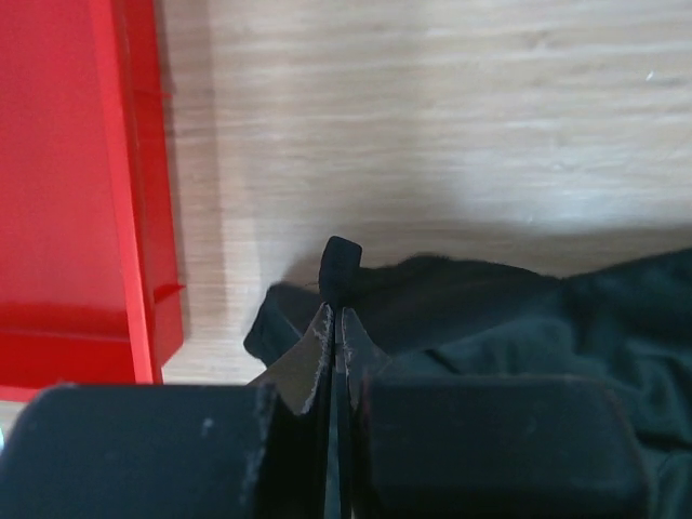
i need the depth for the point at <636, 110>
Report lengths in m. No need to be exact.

0.27 m

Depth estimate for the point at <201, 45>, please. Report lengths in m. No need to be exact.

0.30 m

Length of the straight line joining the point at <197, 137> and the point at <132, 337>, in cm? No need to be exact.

15 cm

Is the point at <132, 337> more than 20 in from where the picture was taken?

nope

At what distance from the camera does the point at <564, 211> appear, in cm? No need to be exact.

30 cm

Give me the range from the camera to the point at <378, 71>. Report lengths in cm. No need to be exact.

29 cm

